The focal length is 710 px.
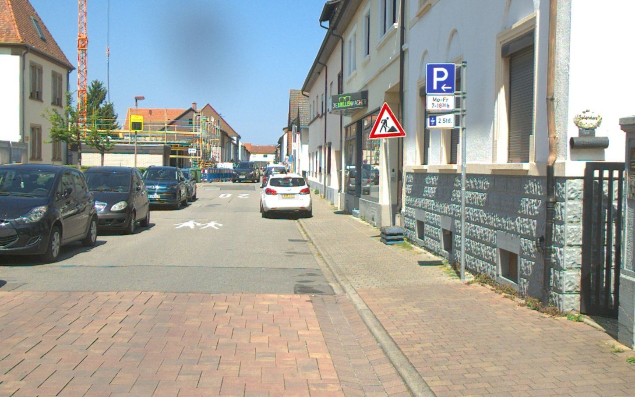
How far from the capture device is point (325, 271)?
1179 cm

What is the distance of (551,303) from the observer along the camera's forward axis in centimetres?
765

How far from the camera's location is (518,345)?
637 cm

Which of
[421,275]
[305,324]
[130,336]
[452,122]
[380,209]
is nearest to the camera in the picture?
[130,336]

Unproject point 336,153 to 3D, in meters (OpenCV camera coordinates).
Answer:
(0.91, -2.01, 33.11)

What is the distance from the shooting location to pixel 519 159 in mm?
9300

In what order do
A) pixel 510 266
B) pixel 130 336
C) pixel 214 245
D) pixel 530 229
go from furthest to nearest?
pixel 214 245, pixel 510 266, pixel 530 229, pixel 130 336

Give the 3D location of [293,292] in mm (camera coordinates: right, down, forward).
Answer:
(-323, 1223, 9657)

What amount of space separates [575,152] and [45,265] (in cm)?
864

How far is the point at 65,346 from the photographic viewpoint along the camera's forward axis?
6.44 m

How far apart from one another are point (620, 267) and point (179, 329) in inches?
180

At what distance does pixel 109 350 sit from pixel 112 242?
32.1 feet

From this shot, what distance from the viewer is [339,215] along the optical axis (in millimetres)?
25362

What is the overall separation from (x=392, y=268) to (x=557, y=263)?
434cm

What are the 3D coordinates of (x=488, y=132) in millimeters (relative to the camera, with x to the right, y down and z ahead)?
(2464, -903, 10141)

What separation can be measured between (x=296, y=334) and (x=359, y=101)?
15.9 meters

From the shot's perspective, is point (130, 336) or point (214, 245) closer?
point (130, 336)

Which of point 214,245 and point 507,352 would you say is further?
point 214,245

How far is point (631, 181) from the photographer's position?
613cm

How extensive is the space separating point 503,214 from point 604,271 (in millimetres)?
2274

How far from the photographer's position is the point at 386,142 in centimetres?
1906

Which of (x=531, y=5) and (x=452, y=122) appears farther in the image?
(x=452, y=122)

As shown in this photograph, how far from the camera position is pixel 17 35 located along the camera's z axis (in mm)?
39568
